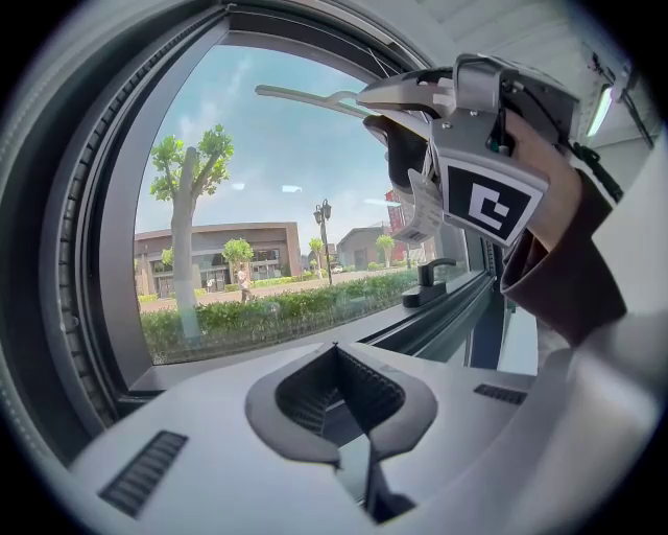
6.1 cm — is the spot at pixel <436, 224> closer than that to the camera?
No

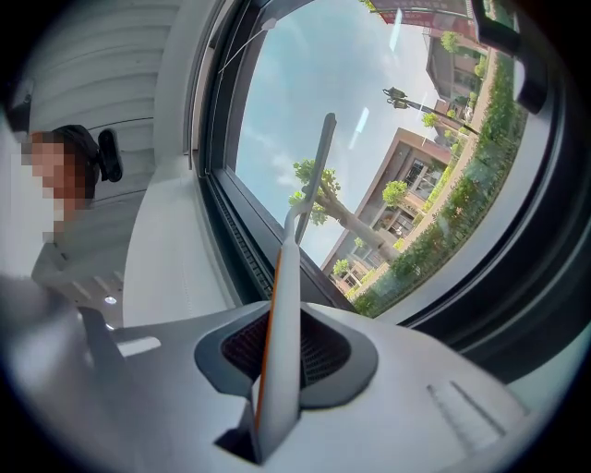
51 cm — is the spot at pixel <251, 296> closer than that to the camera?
Yes

